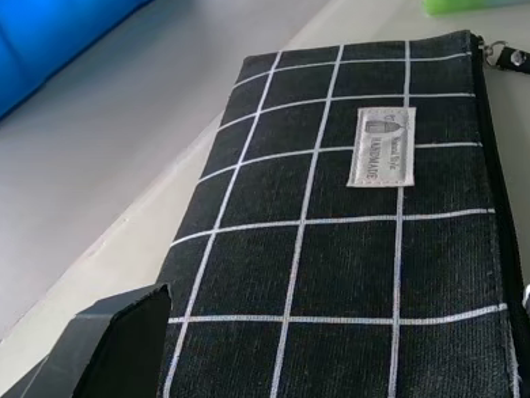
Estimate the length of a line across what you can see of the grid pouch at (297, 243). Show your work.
Real span ≈ 13.3 cm
Endpoints: (166, 258), (510, 219)
Span in the image = √((510 - 166)² + (258 - 219)²) = 346 px
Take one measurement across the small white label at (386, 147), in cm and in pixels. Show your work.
Real span ≈ 2.5 cm
Endpoints: (354, 146), (413, 148)
Span in the image = √((413 - 354)² + (148 - 146)²) = 59 px
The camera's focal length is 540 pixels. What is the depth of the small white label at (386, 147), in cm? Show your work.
Depth = focal length × real span / span in the image = 540 × 2.5 / 59 = 22.9 cm
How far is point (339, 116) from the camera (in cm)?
25.7
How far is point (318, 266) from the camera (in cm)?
19.3
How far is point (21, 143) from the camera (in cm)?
37.0
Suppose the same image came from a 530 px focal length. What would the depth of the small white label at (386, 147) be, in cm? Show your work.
Depth = focal length × real span / span in the image = 530 × 2.5 / 59 = 22.5 cm
